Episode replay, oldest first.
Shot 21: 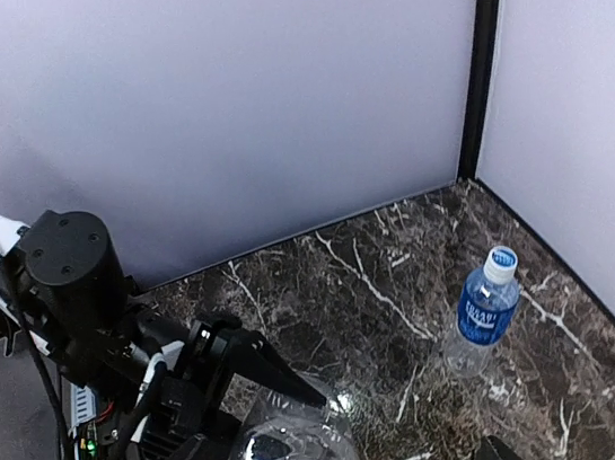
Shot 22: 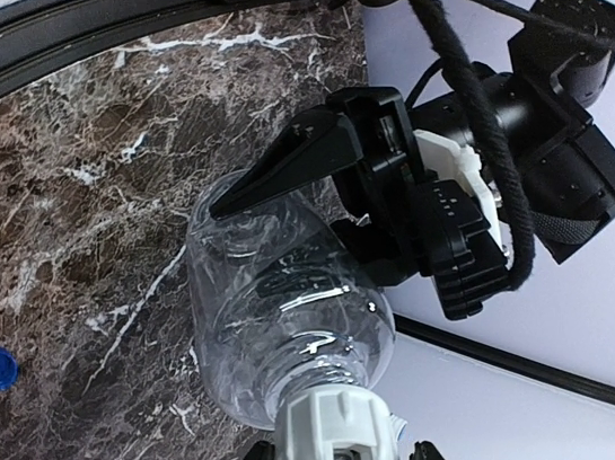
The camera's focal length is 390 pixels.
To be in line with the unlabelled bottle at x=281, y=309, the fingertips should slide 22 mm left.
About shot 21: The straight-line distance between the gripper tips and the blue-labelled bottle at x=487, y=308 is 313 mm.
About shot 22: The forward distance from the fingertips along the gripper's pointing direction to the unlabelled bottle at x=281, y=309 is 50 mm.
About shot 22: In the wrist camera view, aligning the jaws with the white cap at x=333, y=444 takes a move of 3 mm left and 12 mm up.
